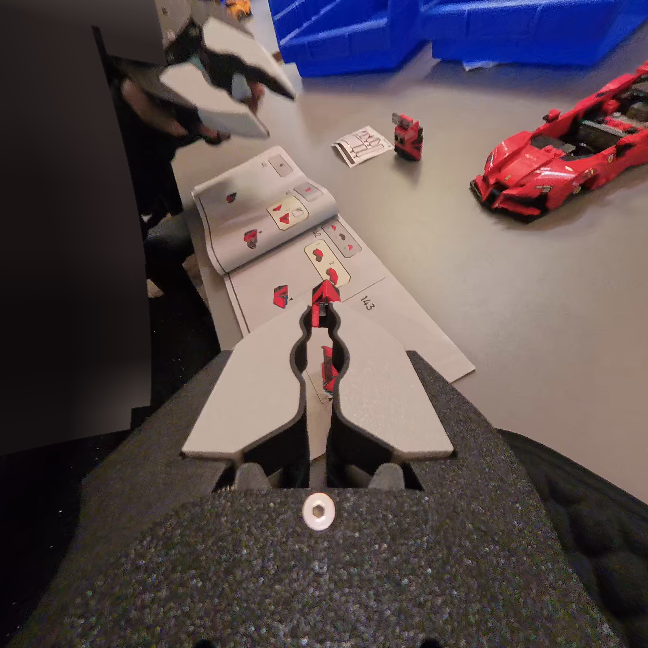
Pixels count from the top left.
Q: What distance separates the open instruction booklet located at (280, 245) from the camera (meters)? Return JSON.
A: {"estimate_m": 0.262}
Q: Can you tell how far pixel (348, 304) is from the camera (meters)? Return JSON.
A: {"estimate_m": 0.210}
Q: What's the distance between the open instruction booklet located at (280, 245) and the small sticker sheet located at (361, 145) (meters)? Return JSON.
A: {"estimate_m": 0.163}
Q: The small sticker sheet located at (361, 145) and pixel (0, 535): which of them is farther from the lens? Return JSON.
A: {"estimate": "small sticker sheet located at (361, 145)"}
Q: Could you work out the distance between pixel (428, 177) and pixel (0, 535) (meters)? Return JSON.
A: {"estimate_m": 0.408}
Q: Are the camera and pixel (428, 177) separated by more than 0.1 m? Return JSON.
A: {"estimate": true}
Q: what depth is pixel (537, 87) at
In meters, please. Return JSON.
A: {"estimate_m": 0.285}
